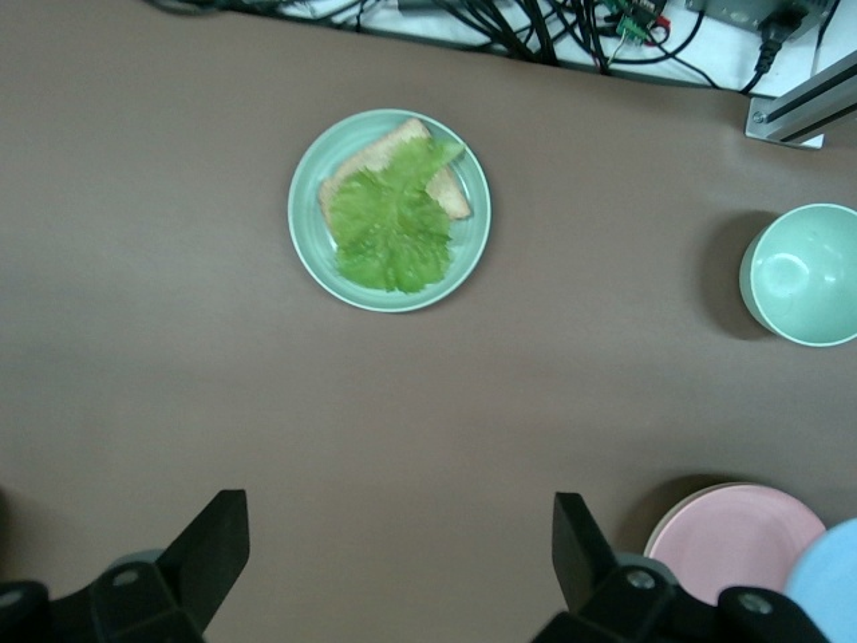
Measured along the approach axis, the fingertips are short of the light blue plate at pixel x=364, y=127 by 0.371 m.
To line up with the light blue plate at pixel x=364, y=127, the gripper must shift left.
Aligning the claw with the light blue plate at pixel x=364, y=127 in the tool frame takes 0.058 m left and 0.229 m up.
